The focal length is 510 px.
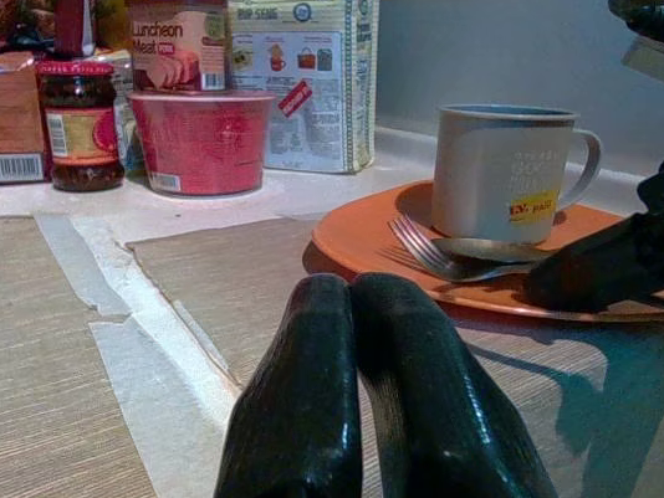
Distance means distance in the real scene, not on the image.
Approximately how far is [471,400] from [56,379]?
16.1 centimetres

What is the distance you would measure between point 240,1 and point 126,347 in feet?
1.236

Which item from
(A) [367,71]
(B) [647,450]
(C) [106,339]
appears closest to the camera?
(C) [106,339]

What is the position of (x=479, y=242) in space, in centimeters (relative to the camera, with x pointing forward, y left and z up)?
(29.4, -8.4, 0.4)

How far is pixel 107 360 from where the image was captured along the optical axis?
0.187 m

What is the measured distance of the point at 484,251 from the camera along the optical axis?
0.281 metres

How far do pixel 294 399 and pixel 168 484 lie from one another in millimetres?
94

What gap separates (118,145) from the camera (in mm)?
431

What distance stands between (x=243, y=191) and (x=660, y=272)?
313mm

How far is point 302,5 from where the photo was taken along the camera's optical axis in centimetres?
44.0

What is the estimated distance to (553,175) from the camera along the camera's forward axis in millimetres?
292

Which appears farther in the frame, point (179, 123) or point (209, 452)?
point (179, 123)

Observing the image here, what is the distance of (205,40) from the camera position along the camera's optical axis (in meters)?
0.402

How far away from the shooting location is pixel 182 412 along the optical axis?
163 mm

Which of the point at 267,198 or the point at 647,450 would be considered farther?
the point at 267,198

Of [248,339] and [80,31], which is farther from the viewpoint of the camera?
[80,31]

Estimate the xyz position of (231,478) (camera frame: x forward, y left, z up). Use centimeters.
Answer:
(6.1, 1.2, -2.8)

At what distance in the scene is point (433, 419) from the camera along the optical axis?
0.201 feet

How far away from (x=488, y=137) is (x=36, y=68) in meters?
0.343

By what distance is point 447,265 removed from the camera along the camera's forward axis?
0.886 ft

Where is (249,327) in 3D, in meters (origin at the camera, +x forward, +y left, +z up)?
(0.216, 0.035, -0.034)

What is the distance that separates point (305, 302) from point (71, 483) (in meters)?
0.095

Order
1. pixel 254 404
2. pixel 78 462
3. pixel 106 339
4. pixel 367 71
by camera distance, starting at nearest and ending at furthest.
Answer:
1. pixel 254 404
2. pixel 78 462
3. pixel 106 339
4. pixel 367 71
